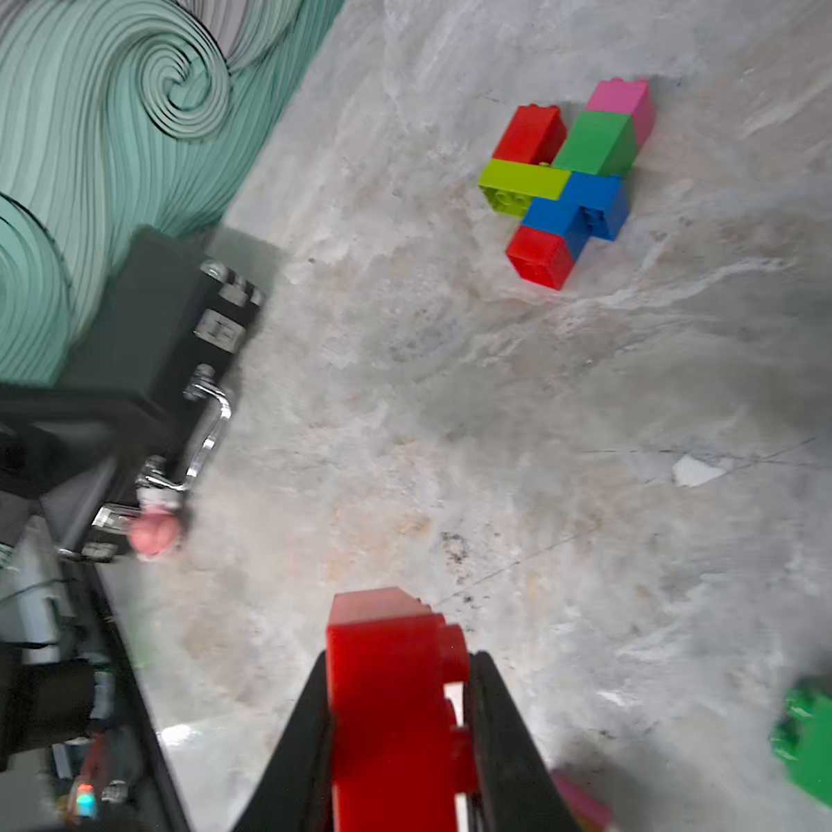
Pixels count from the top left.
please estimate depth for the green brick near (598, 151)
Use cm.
28.4 cm
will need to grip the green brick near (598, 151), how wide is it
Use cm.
4.2 cm
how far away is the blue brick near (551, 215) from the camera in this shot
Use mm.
289 mm
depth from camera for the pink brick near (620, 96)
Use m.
0.285 m
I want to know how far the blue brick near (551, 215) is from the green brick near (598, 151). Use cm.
4.3 cm
